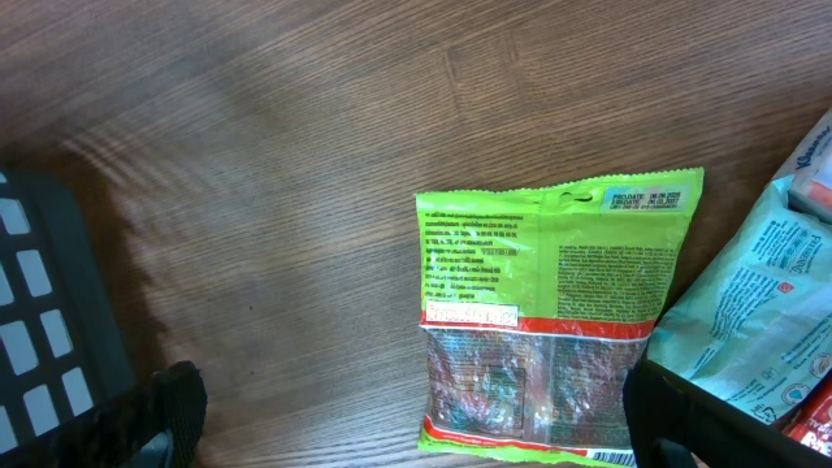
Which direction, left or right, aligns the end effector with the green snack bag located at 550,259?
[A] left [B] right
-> B
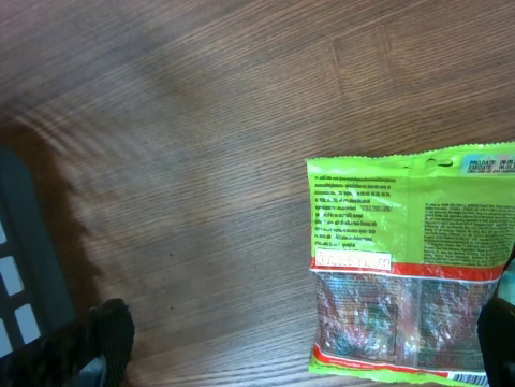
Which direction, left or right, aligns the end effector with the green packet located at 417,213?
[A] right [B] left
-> A
